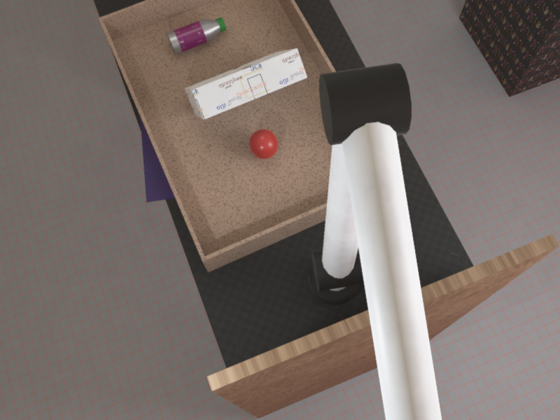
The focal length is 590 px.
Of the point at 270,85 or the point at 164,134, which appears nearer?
the point at 270,85

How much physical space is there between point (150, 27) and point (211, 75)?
195 mm

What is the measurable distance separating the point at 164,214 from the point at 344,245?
1302mm

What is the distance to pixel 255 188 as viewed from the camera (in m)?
1.206

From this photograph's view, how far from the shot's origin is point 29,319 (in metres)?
1.958

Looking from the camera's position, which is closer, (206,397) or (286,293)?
(286,293)

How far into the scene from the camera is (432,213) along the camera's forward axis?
1181 millimetres

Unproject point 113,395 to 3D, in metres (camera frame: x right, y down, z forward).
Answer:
(-0.524, 0.584, 1.866)

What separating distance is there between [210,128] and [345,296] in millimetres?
458

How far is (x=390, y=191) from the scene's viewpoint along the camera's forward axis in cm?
58.0

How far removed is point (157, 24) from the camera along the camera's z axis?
135.7cm

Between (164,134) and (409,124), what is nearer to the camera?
(409,124)

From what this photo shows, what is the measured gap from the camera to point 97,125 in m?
2.216

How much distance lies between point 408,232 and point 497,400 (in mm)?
1475

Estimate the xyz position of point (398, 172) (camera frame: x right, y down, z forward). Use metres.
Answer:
(0.118, -0.037, 0.589)

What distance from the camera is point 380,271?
22.90 inches

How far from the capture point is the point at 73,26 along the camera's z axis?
2.382m
